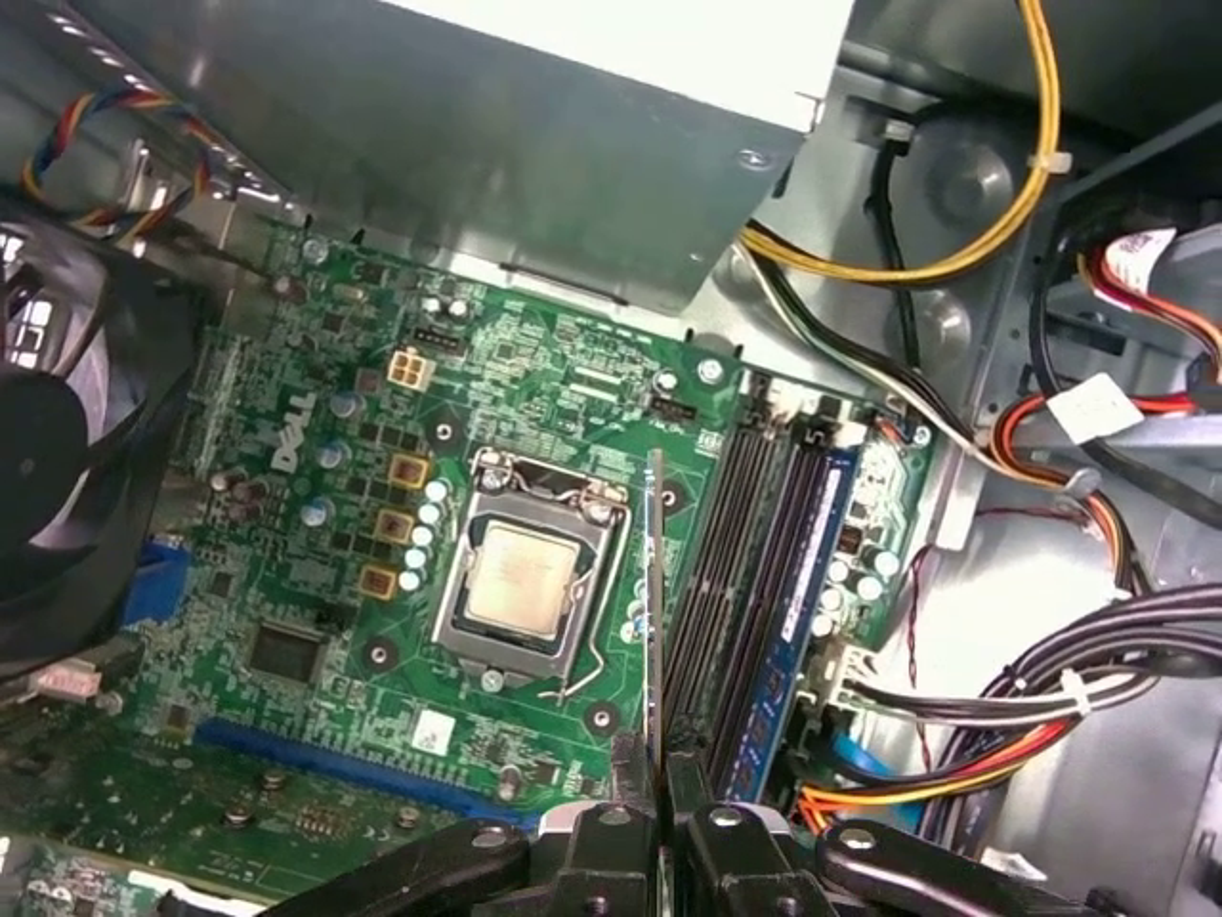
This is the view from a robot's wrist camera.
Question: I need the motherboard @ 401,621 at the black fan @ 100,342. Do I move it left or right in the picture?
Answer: left

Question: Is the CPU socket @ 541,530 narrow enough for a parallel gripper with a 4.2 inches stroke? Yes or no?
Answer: yes

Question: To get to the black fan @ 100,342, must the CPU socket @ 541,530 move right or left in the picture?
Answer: left

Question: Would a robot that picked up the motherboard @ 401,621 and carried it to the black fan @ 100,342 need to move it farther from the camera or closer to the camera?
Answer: closer

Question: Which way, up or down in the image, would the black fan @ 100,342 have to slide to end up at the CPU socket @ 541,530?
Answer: down

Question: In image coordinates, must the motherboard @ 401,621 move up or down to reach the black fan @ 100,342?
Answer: up

